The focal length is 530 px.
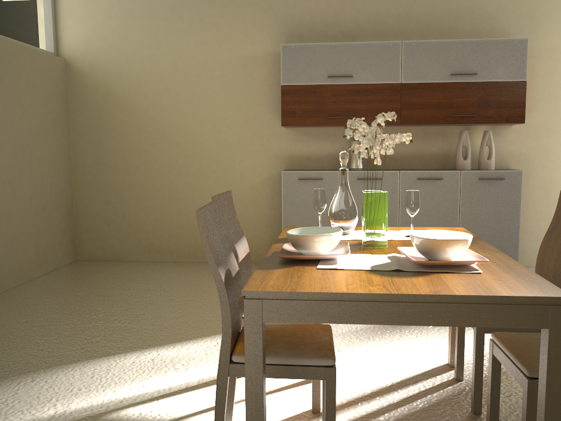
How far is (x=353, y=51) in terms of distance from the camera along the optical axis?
200 inches

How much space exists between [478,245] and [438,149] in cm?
320

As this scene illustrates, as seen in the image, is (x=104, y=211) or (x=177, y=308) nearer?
(x=177, y=308)

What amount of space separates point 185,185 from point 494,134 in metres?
3.27

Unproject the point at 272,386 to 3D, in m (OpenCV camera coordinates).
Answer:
(-0.04, 0.92, 2.77)

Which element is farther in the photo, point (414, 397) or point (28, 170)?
point (28, 170)

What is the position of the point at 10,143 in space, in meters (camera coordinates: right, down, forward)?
(-2.41, -0.60, 4.77)

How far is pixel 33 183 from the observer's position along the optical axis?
5136 millimetres

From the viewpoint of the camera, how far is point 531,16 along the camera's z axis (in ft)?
17.0

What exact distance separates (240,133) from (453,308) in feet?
14.0

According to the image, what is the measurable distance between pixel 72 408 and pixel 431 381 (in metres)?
1.82

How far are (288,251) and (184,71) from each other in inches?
154

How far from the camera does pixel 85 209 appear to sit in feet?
19.4

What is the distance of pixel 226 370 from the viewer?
1.98 meters

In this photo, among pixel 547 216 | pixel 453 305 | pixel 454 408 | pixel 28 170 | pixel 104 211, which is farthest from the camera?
pixel 104 211

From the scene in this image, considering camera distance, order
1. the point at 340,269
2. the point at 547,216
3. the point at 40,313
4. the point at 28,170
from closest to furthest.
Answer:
the point at 340,269 < the point at 40,313 < the point at 28,170 < the point at 547,216

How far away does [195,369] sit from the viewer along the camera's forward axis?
118 inches

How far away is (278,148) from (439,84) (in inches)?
67.9

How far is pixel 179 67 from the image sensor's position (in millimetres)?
5611

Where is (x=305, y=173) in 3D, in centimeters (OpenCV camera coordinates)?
(25, -36, 525)

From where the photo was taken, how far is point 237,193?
5.70m

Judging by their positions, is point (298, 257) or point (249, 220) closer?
point (298, 257)

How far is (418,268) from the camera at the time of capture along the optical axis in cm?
193
